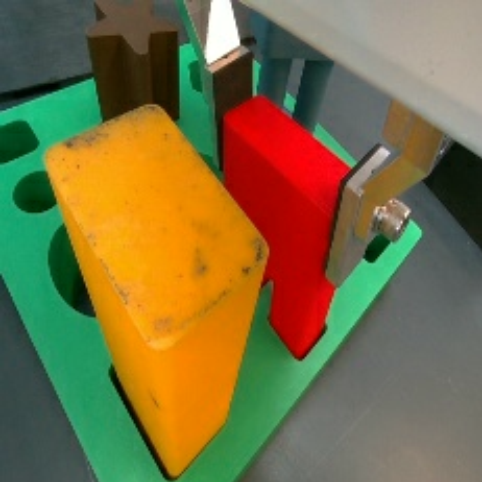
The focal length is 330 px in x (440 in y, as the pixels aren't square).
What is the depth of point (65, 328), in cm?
16.6
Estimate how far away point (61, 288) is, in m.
0.199
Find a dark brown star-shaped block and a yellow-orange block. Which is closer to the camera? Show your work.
Dark brown star-shaped block: pixel (134, 53), depth ≈ 18.6 cm
Yellow-orange block: pixel (172, 266), depth ≈ 6.9 cm
Comparison: 6.9 < 18.6
Closer: yellow-orange block
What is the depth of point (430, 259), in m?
0.302
